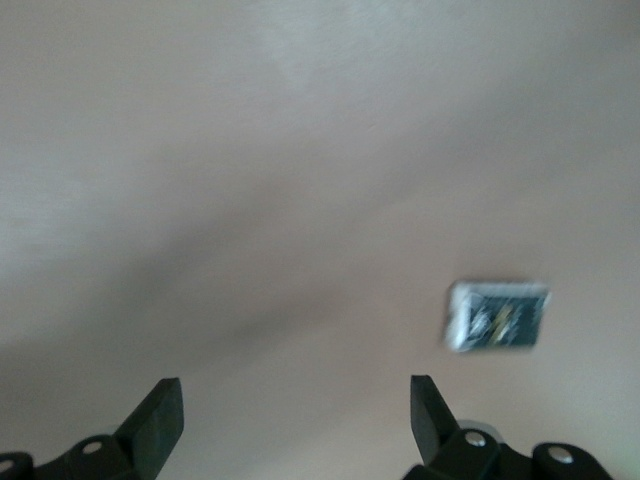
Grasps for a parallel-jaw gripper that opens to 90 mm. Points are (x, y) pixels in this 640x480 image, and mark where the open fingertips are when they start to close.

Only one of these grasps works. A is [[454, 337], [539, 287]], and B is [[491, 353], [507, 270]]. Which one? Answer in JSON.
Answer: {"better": "B", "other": "too_narrow"}

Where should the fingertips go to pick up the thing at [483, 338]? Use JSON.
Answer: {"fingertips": [[487, 355], [506, 267]]}

